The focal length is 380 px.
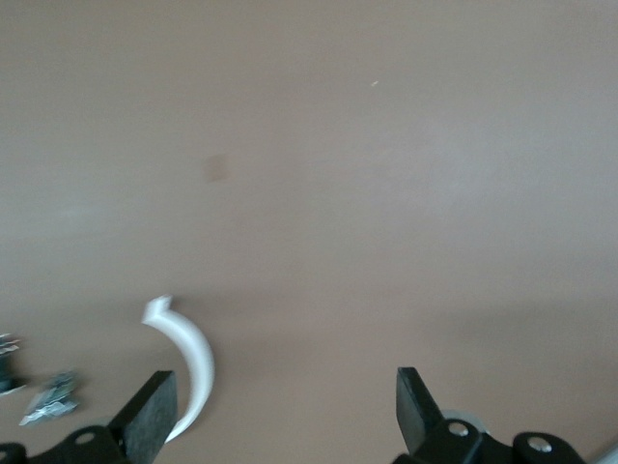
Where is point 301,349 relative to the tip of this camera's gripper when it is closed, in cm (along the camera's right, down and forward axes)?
(-0.2, 7.5, 29.0)

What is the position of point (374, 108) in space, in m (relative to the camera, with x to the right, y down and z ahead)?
(0.074, -0.153, 0.448)

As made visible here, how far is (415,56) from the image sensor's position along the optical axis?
447mm

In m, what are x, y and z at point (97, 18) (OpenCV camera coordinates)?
(-0.253, -0.256, 0.437)

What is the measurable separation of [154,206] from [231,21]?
0.238 m

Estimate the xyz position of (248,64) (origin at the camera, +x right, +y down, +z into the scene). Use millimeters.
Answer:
(-75, -204, 443)

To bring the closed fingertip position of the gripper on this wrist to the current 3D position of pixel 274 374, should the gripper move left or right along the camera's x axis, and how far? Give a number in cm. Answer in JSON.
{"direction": "left", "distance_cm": 3.5}

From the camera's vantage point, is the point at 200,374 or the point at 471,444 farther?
the point at 200,374

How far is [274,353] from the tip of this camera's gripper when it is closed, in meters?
0.302

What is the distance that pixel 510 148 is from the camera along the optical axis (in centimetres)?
45.2

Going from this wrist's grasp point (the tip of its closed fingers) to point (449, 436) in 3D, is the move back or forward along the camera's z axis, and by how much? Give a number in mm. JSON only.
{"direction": "back", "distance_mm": 63}

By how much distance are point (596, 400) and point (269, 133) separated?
0.520 meters

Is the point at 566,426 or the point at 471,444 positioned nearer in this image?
the point at 471,444

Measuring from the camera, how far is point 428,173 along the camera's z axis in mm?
451

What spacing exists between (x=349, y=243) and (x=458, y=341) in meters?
0.182

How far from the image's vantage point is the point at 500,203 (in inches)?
17.88

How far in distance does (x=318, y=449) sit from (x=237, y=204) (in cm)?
31.6

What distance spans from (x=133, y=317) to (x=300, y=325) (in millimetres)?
201

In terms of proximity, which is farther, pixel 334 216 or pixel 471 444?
pixel 334 216

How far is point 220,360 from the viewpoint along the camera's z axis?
1.483 ft

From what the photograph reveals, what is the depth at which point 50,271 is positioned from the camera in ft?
1.457

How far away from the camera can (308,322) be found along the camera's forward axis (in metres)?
0.453

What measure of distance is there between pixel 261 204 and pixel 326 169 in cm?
8.9

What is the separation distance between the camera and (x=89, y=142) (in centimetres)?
44.1

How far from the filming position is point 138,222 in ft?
1.460
